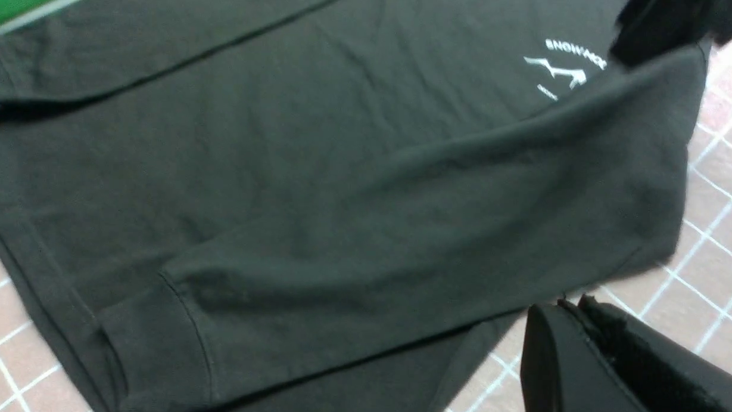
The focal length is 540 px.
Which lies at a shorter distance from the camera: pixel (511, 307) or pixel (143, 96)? pixel (511, 307)
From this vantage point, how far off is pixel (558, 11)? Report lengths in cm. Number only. 54.4
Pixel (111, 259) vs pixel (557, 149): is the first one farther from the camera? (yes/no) No
